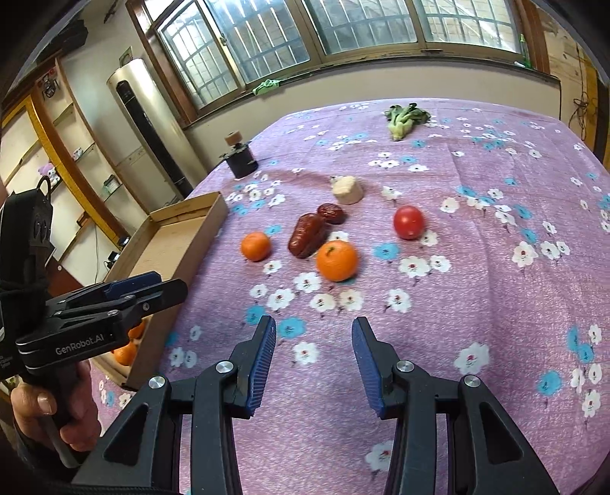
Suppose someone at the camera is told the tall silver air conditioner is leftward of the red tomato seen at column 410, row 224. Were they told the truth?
yes
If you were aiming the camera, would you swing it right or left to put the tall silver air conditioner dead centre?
left
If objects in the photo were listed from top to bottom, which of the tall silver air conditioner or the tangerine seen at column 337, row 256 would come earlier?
the tall silver air conditioner
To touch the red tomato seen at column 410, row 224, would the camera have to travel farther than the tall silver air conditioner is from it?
no
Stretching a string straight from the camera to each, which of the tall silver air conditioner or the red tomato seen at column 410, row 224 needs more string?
the tall silver air conditioner
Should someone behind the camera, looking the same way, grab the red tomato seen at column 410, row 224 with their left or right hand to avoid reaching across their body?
right
